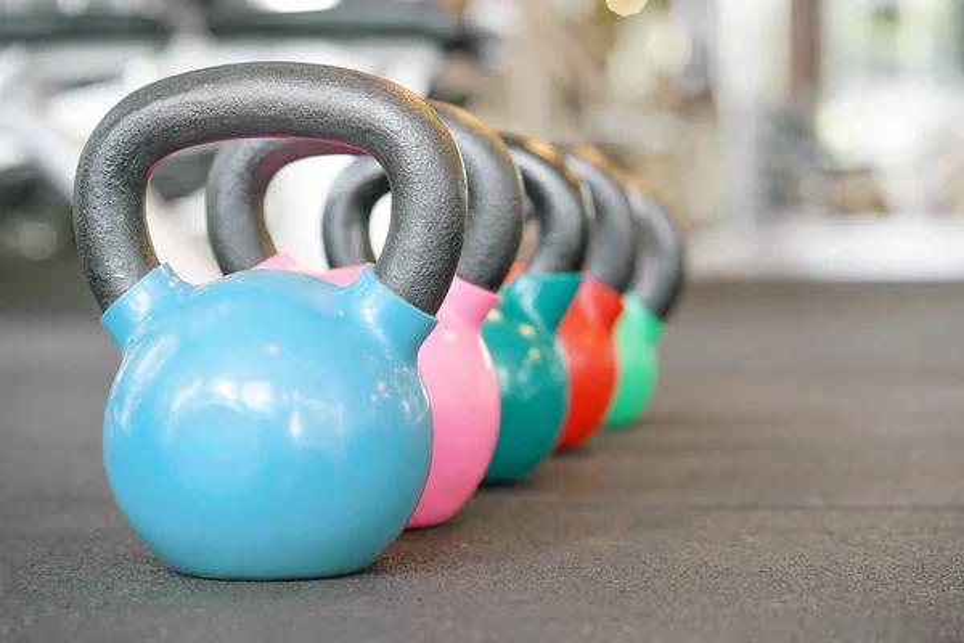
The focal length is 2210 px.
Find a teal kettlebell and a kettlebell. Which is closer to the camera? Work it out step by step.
Teal kettlebell: at (537, 315), depth ~ 129.1 cm
Kettlebell: at (267, 348), depth ~ 99.1 cm
Comparison: 99.1 < 129.1
Answer: kettlebell
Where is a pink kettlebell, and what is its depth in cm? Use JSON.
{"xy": [349, 254], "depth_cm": 121.5}
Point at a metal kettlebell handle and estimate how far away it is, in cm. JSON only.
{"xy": [290, 118], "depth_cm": 100.8}
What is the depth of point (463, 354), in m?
1.13
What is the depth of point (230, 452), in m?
0.98
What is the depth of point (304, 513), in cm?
99.0
